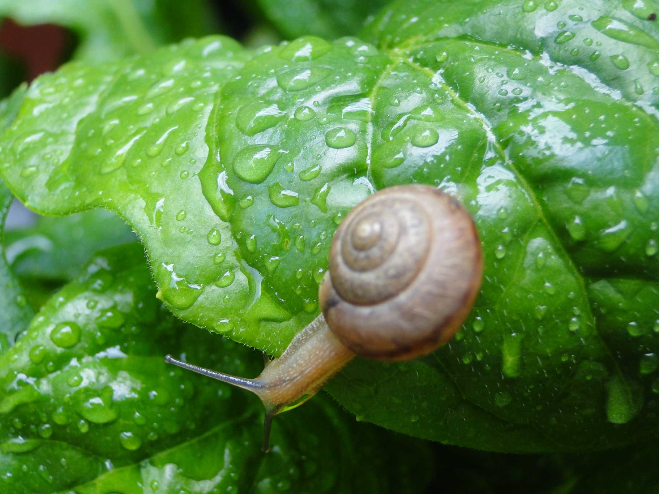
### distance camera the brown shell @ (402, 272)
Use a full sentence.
As far as I can tell, the brown shell @ (402, 272) is 0.086 m from the camera.

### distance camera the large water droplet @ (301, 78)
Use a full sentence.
As far as I can tell, the large water droplet @ (301, 78) is 0.095 m from the camera.

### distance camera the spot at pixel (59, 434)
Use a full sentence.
As far as I can tell, the spot at pixel (59, 434) is 0.100 m from the camera.

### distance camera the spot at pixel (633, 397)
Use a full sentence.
As far as I can tell, the spot at pixel (633, 397) is 0.090 m from the camera.

